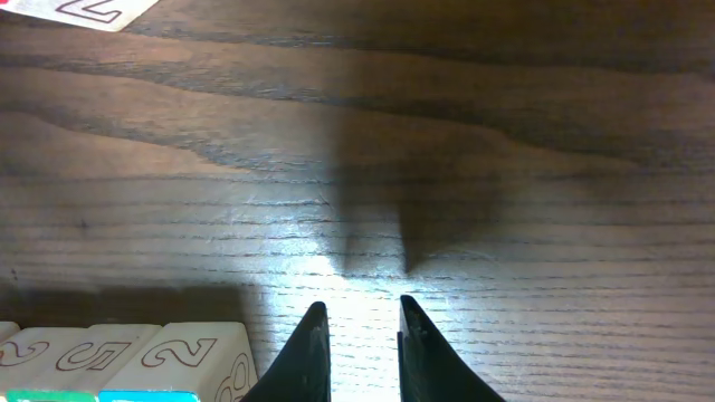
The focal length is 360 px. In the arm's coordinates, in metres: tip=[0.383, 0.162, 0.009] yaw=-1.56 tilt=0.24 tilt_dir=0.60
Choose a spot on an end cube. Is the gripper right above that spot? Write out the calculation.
End cube: at (191, 352)
Where the gripper would land: (361, 298)
Error right in the picture ≈ -0.049 m
Error up in the picture ≈ -0.014 m
Picture right, in the arm's axes = (cos(yaw), sin(yaw)) = (cos(-1.56), sin(-1.56)) = (0.011, -1.000)
Picture up, in the arm's axes = (-sin(yaw), cos(yaw)) = (1.000, 0.011)
Move = error right × picture right + error up × picture up = -0.049 × (0.011, -1.000) + (-0.014) × (1.000, 0.011) = (-0.015, 0.049) m
Target = tip + move = (0.383, 0.162) + (-0.015, 0.049) = (0.368, 0.211) m
Length of the move = √((-0.015)² + 0.049²) = 0.051 m
Lined up (within 0.02 m)? 0.051 ≥ 0.02, so no
